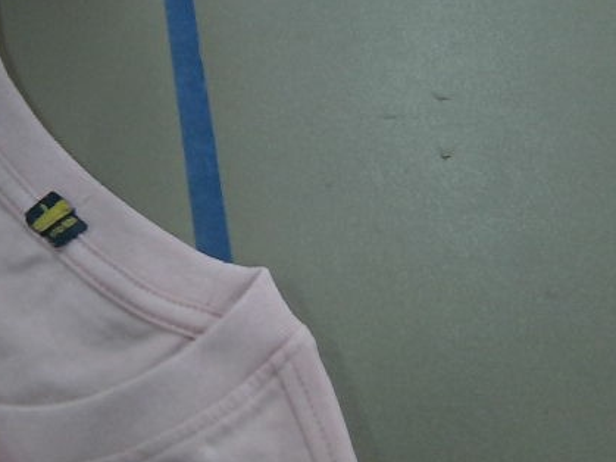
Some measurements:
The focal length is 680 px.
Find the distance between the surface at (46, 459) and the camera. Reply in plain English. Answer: Depth: 17.5 centimetres.
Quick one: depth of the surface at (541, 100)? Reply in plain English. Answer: Approximately 21.6 centimetres.
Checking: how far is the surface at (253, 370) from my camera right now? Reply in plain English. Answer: Roughly 18.2 centimetres from the viewpoint.
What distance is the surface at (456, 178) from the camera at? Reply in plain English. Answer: About 20.5 centimetres.
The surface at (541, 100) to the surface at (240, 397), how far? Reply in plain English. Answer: roughly 13.0 centimetres
